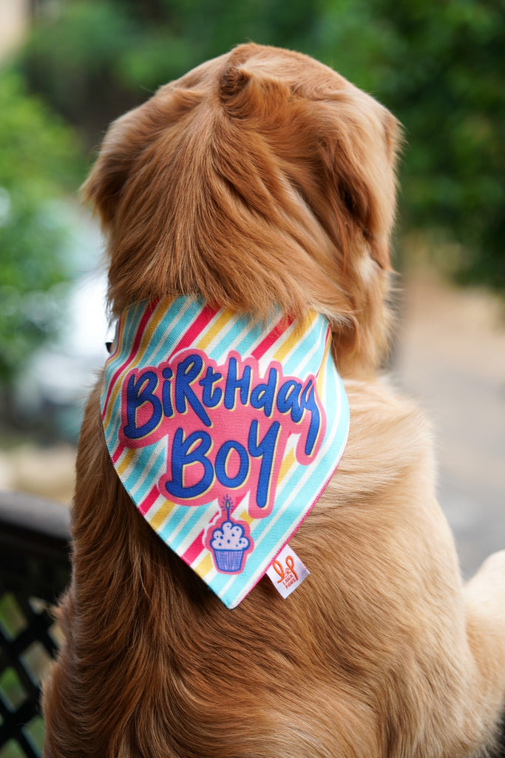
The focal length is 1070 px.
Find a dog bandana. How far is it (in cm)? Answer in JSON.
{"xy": [223, 431], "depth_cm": 68.7}
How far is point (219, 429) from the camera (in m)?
0.687
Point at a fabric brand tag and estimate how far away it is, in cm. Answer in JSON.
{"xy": [287, 571], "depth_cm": 68.7}
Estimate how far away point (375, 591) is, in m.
0.702
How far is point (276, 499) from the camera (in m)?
0.689
